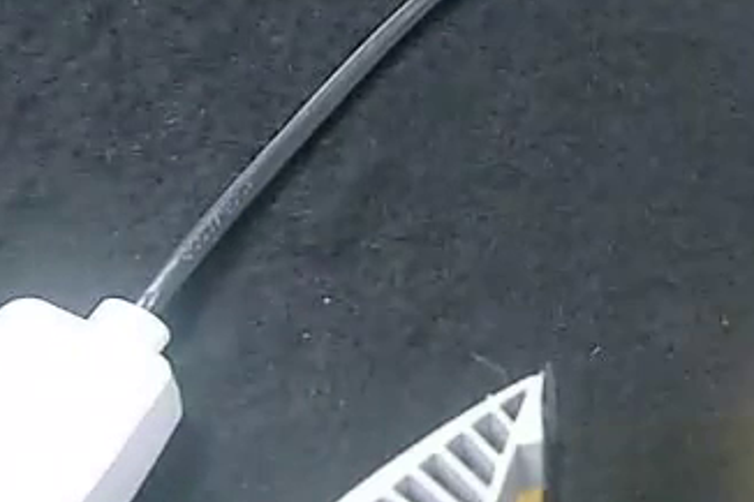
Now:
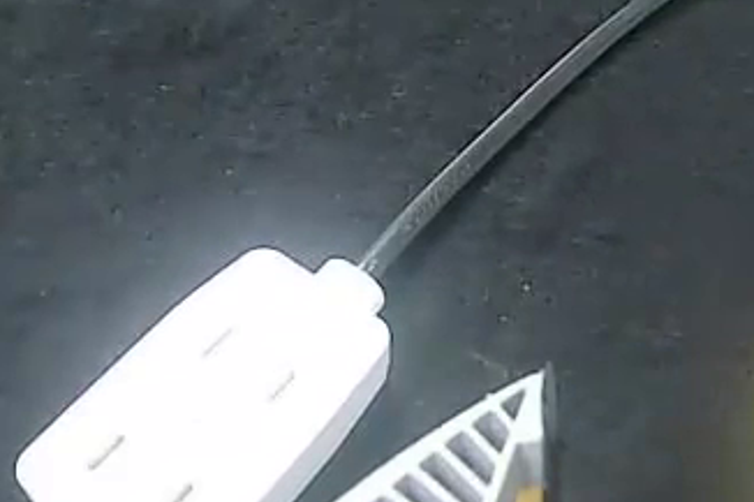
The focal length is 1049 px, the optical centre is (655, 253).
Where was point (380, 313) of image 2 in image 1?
[165, 349]
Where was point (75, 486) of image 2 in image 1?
out of view
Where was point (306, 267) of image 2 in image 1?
[75, 312]
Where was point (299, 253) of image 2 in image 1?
[66, 299]
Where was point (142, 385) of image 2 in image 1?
out of view
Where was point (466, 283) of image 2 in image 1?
[261, 304]
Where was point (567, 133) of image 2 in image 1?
[357, 138]
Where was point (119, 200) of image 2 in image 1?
out of view
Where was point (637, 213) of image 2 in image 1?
[440, 210]
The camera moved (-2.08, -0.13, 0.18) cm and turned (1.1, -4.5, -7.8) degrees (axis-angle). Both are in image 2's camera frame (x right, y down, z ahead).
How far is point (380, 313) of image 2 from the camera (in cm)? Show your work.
In image 1: (165, 349)
Lens distortion: small
With the camera's turn undone = (165, 349) rotated by (-1.1, 4.5, 7.8) degrees = (252, 306)
Disparity in x = 252 - 380 = -128 px
Pixels from centre = 252 - 655 = -403 px
Depth = (focal length * move right - pixels from centre * move ahead) / disparity = (1049 * (-2.08) - (-403) * 0.18) / (-128) = (-2181.92 - (-72.54)) / (-128) = -2109.38 / (-128) = 16.5 cm
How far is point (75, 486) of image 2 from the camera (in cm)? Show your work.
In image 1: out of view, so can't triangulate
Depth by eye ≈ 13.7 cm
